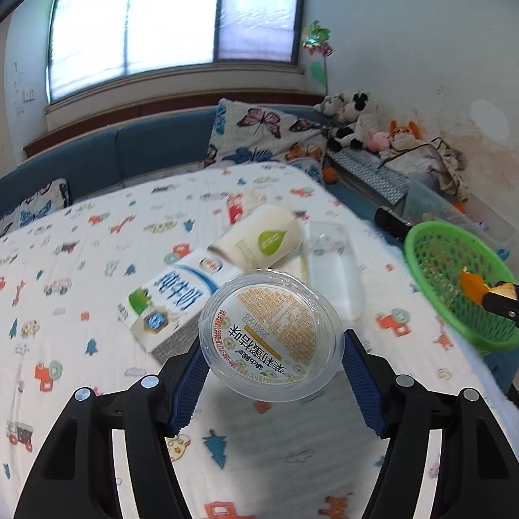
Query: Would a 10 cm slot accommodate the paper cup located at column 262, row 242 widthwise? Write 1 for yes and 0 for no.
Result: 1
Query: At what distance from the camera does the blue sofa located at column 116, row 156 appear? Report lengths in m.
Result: 0.899 m
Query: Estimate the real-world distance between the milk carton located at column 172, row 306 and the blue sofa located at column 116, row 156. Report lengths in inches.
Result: 45.0 in
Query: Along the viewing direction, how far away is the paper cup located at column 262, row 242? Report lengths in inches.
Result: 9.2 in
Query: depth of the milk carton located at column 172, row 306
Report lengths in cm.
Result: 18.1 cm
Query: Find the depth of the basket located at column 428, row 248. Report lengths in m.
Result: 0.407 m
